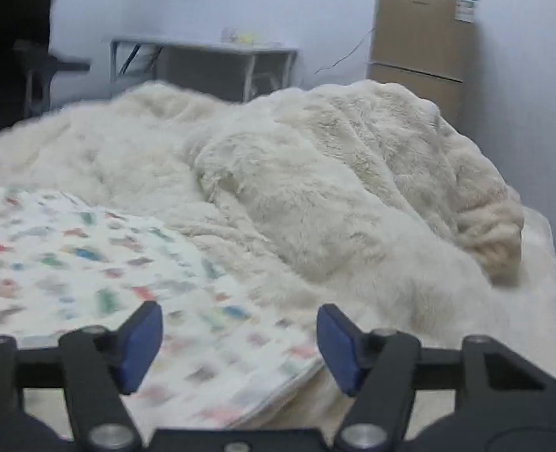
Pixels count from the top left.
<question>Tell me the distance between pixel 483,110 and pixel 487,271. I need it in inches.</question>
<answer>About 53.4 in</answer>
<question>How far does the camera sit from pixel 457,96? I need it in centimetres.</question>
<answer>About 147.9 cm</answer>
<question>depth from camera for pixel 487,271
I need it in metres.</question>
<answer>About 0.727 m</answer>
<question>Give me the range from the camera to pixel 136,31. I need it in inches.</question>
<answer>About 101.4 in</answer>
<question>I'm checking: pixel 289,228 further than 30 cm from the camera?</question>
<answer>Yep</answer>
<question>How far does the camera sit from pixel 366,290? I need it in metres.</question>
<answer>About 0.388 m</answer>
